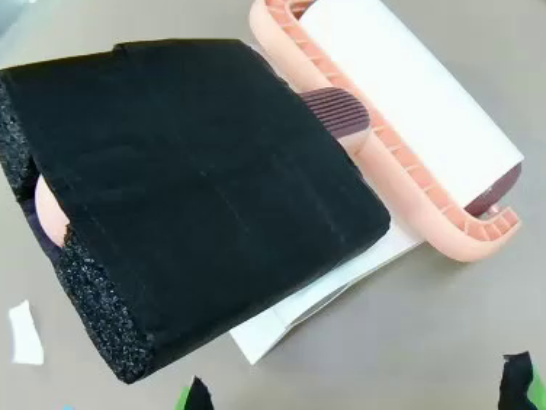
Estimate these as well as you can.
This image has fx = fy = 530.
The depth of the lint roller at [410, 106] is 7.3 inches.
The estimated depth of the spot at pixel [170, 42] from the camera is 5.7 inches.
The distance from the camera to the spot at pixel [315, 404] is 9.1 inches.
In this photo, of the spot at pixel [469, 221] and the spot at pixel [453, 268], the more distant one is the spot at pixel [453, 268].
The scene depth at the spot at pixel [479, 118] is 7.1 inches.
The camera sees the spot at pixel [337, 239] at a depth of 5.1 inches.
